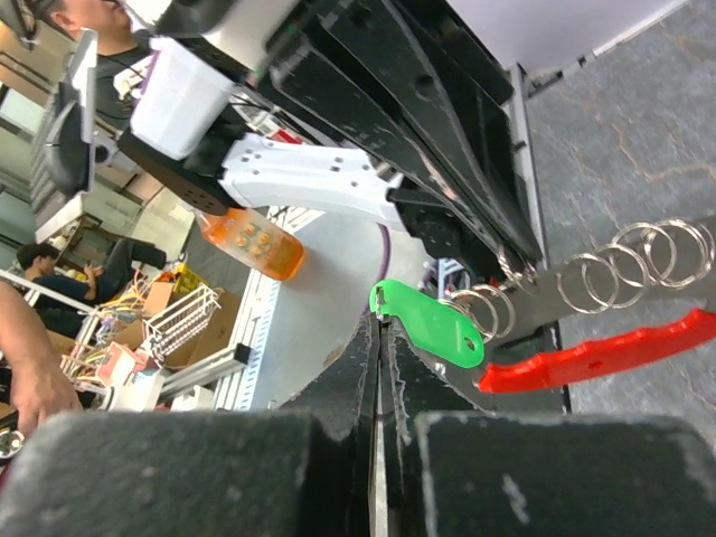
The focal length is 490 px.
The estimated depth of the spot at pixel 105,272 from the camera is 145.8 inches.
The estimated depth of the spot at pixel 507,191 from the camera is 8.0 inches.
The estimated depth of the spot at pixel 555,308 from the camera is 7.3 inches.
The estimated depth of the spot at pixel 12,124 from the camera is 165.2 inches.
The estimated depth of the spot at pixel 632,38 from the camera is 19.9 inches.
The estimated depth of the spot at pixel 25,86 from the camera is 164.2 inches.
